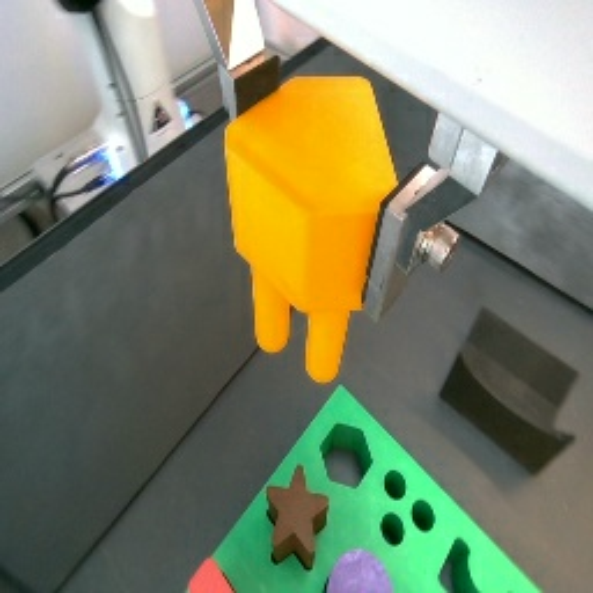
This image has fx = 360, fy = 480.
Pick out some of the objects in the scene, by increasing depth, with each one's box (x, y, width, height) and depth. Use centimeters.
- brown star block: [266, 466, 63, 104], 29.9 cm
- green shape board: [213, 387, 327, 206], 33.1 cm
- black curved block: [440, 310, 137, 163], 45.6 cm

